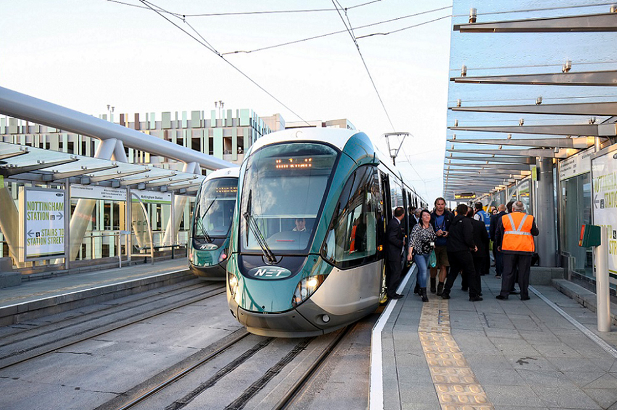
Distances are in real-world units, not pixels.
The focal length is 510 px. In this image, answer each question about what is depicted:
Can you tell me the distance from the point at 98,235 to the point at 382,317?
1186 centimetres

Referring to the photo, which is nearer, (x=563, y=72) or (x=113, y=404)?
(x=113, y=404)

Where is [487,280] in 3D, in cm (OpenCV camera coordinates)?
(416, 175, 1193)

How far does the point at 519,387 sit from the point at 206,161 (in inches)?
784

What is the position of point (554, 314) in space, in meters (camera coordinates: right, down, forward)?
(3.65, 1.63, 7.62)

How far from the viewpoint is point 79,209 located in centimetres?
1609

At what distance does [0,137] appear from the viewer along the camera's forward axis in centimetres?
4353

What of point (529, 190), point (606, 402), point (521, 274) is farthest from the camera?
point (529, 190)

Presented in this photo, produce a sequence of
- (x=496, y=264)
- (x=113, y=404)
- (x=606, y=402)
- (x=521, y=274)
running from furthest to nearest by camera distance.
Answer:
(x=496, y=264)
(x=521, y=274)
(x=113, y=404)
(x=606, y=402)

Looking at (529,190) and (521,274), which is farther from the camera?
(529,190)

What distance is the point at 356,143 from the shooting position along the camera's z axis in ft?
25.4

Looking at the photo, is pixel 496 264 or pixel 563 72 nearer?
pixel 563 72

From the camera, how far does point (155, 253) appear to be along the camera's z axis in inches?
751

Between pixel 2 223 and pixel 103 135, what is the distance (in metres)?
4.79

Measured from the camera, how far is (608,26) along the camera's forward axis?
528 centimetres

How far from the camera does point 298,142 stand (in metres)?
7.50

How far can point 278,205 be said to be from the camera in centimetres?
707

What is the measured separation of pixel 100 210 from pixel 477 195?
24.9m

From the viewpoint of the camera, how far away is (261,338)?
7.24 meters

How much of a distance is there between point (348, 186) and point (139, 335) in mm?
3820

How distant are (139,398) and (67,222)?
10.2 metres

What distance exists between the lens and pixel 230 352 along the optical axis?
6.57 meters

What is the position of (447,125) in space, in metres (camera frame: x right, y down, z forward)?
(3.20, -1.83, 11.80)
